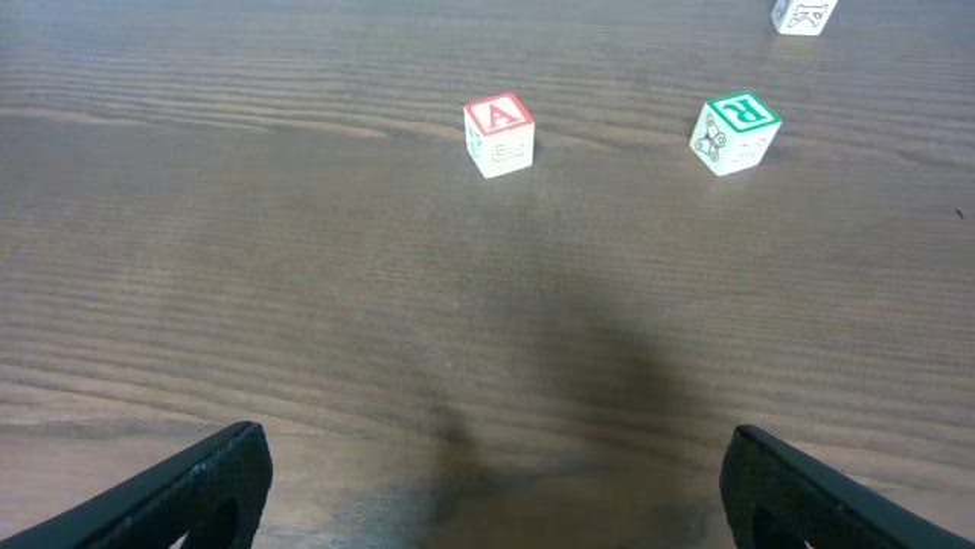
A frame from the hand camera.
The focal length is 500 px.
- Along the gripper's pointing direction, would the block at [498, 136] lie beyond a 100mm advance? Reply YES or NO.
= YES
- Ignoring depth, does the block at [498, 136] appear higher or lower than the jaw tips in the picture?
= higher
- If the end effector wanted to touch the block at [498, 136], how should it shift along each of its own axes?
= right 4mm, up 24mm, forward 191mm
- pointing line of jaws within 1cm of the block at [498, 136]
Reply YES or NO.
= NO
